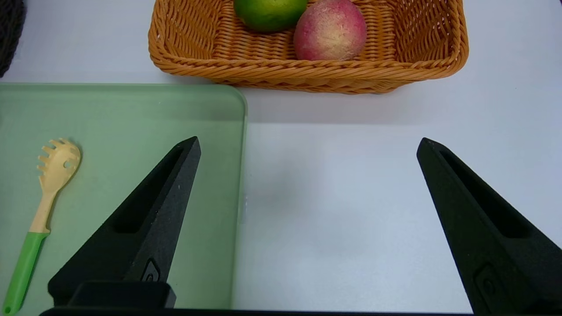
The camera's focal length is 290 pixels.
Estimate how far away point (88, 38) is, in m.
0.398
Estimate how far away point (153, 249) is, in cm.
8.2
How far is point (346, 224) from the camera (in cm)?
30.0
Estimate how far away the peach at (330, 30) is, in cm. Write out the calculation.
Real size ~ 7.2 cm
Opposite edges: (295, 30), (366, 30)
Apparent size = 366 - 295 = 71 px
Distance from the camera = focal length * real size / apparent size = 290 * 7.2 / 71 = 29.4 cm
